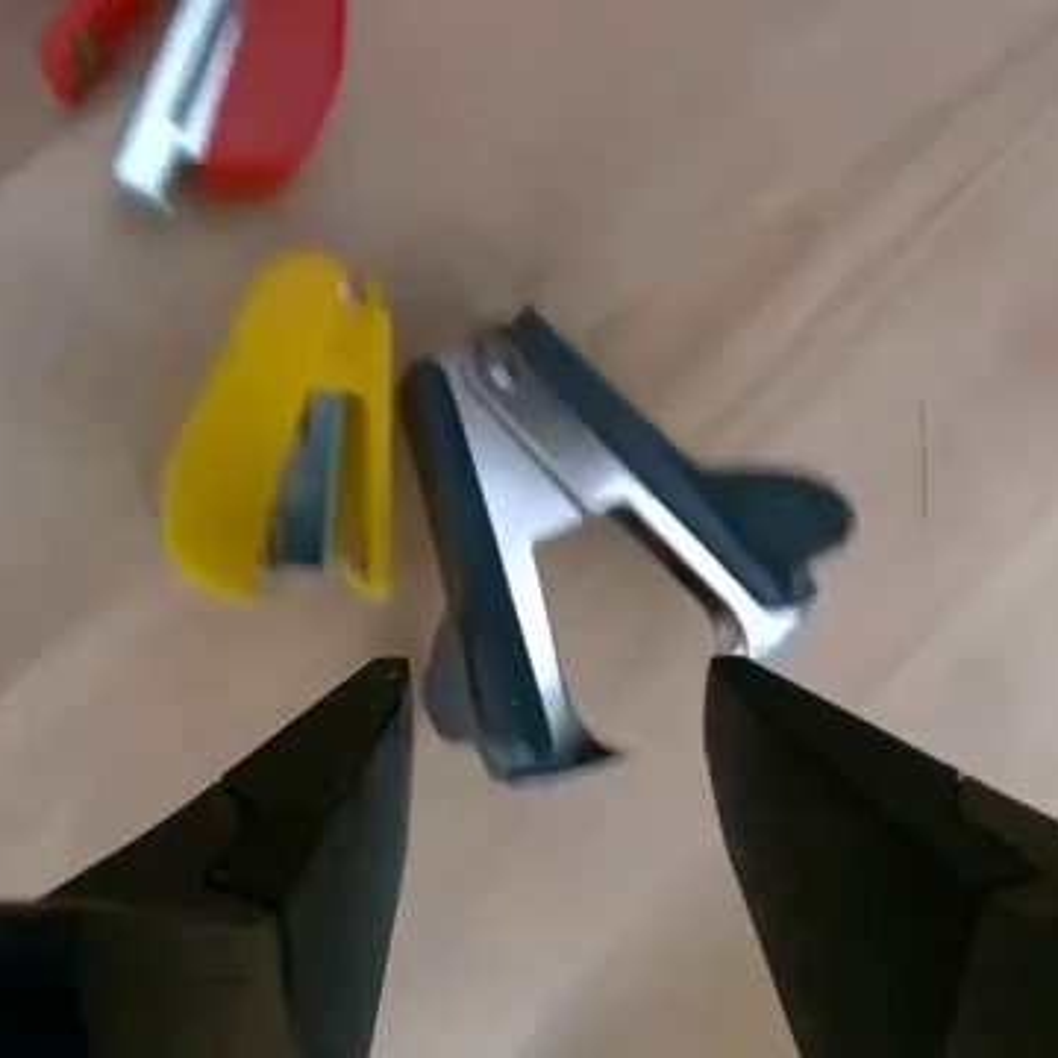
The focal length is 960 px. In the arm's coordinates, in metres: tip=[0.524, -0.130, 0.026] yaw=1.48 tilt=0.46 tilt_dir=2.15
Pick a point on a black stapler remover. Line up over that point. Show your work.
Black stapler remover: at (515, 506)
Where the gripper would land: (568, 688)
Gap right in the image: about -0.005 m
Gap up in the image: about 0.021 m
Image right, in the arm's axes = (cos(yaw), sin(yaw)) = (cos(1.48), sin(1.48)) = (0.091, 0.996)
Image up, in the arm's axes = (-sin(yaw), cos(yaw)) = (-0.996, 0.091)
Move = gap right * image right + gap up * image up = -0.005 * (0.091, 0.996) + 0.021 * (-0.996, 0.091) = (-0.021, -0.003) m
Target = tip + move = (0.524, -0.130) + (-0.021, -0.003) = (0.503, -0.133) m
Distance to move = sqrt((-0.021)^2 + (-0.003)^2) = 0.021 m
Lined up before the move (within 0.02 m)? 0.021 >= 0.02, so no
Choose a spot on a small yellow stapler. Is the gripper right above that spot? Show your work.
Small yellow stapler: at (289, 456)
Where the gripper would land: (568, 688)
Gap right in the image: about -0.032 m
Gap up in the image: about 0.026 m
Image right, in the arm's axes = (cos(yaw), sin(yaw)) = (cos(1.48), sin(1.48)) = (0.091, 0.996)
Image up, in the arm's axes = (-sin(yaw), cos(yaw)) = (-0.996, 0.091)
Move = gap right * image right + gap up * image up = -0.032 * (0.091, 0.996) + 0.026 * (-0.996, 0.091) = (-0.029, -0.030) m
Target = tip + move = (0.524, -0.130) + (-0.029, -0.030) = (0.495, -0.160) m
Distance to move = sqrt((-0.029)^2 + (-0.030)^2) = 0.042 m
Lined up (within 0.02 m)? 0.042 >= 0.02, so no
